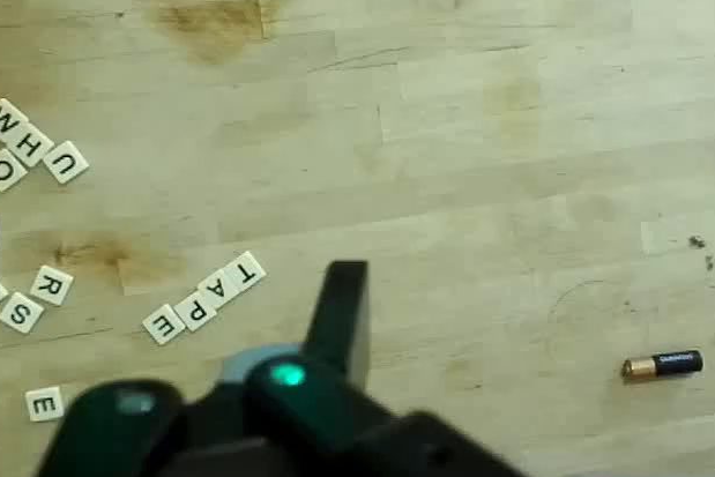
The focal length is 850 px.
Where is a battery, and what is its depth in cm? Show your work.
Pixel: (676, 363)
Opposite edges: (621, 372), (701, 359)
Span in the image = sqrt((701 - 621)^2 + (372 - 359)^2) = 81 px
Actual span: about 5.3 cm
Distance from the camera = focal length * actual span / span in the image = 850 * 5.3 / 81 = 55.6 cm
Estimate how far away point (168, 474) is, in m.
0.10
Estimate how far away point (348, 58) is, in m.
0.51
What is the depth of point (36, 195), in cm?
49.1
